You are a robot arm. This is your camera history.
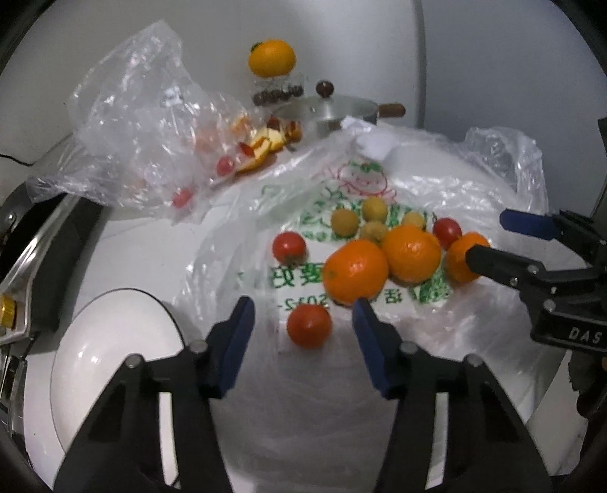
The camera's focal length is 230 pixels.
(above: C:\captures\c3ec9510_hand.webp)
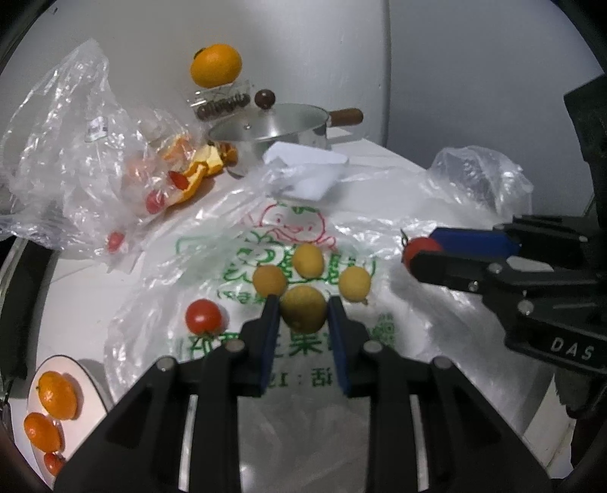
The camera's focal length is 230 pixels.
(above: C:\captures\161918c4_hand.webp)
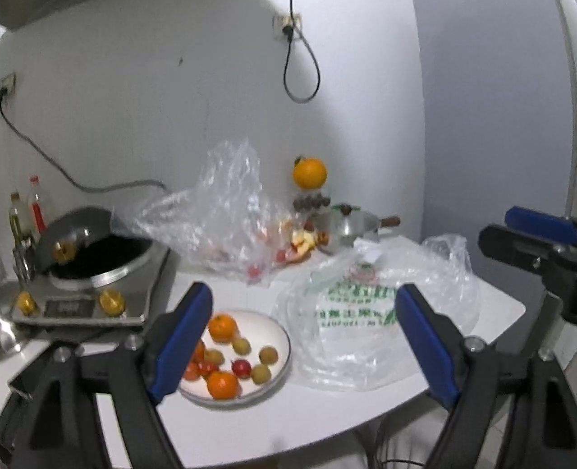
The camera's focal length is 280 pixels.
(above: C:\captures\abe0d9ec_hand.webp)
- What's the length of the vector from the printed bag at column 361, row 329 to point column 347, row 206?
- 0.325 m or so.
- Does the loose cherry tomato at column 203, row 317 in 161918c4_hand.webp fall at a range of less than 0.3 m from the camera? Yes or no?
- yes
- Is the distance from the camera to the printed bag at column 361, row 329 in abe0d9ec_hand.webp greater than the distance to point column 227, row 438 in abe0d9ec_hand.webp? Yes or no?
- yes
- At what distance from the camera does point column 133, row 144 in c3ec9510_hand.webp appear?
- Roughly 0.214 m from the viewpoint.
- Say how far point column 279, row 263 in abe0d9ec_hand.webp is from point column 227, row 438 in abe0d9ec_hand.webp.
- Roughly 0.400 m.
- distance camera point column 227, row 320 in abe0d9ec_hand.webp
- 0.390 m or so.
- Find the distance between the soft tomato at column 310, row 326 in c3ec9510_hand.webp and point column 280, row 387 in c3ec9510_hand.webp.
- The distance is about 0.044 m.
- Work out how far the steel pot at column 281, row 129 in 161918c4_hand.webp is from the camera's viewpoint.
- I'd say 0.274 m.
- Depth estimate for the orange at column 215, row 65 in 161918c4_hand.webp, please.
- About 0.290 m.
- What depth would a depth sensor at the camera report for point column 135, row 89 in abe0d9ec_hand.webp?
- About 0.638 m.
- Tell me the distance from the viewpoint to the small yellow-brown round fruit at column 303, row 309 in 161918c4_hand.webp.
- Looks like 0.114 m.
